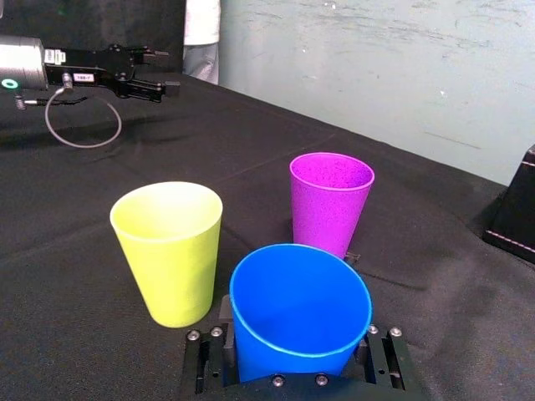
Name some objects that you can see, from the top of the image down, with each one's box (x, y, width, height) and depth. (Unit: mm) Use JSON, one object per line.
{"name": "black box", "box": [483, 145, 52, 118], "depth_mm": 297}
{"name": "purple cup", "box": [289, 152, 85, 106], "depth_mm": 224}
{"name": "yellow cup", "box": [110, 181, 112, 146], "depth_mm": 226}

